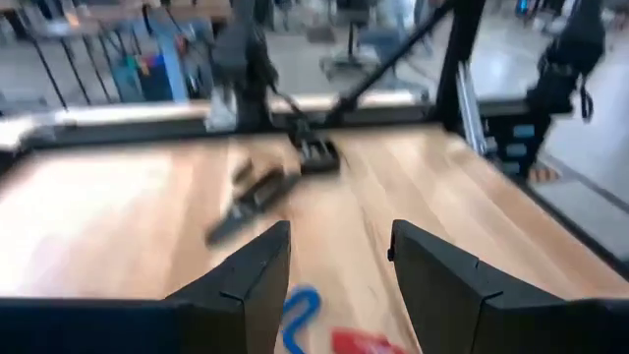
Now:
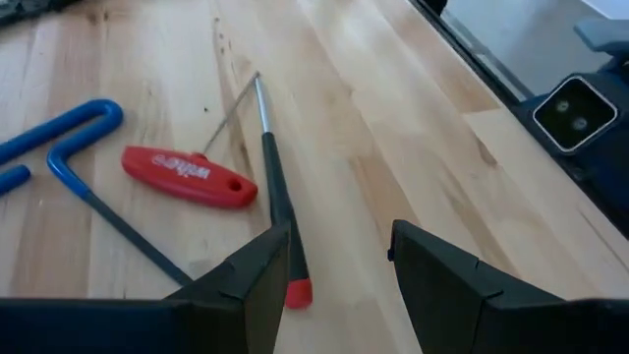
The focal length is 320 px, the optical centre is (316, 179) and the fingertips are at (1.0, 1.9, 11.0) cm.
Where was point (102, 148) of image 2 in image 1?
[311, 323]
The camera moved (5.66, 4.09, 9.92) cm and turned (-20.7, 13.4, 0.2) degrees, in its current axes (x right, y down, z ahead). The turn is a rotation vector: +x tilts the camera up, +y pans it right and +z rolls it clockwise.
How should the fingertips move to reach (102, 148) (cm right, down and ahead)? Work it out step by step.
Match in image 1: (311, 323)
Lens distortion: small
Corrected for the turn = (311, 323) rotated by (20.7, -13.4, -0.2) degrees = (238, 201)
Shift in x = 238 - 102 = 136 px
Pixels from centre = 238 - 316 = -78 px
Depth = (focal length × move right - pixels from centre × move ahead) / shift = (320 × 5.66 - (-78) × 9.92) / 136 = (1811.2 - (-773.76)) / 136 = 2584.96 / 136 = 19.0 cm
Right of the camera ≈ -12.9 cm
Down from the camera ≈ -1.8 cm
Offset = (right, down, depth) - fingertips = (-12.9, -1.8, 19.0) - (1.0, 1.9, 11.0) = (-13.9, -3.7, 8.0) cm
Between the fingers? no
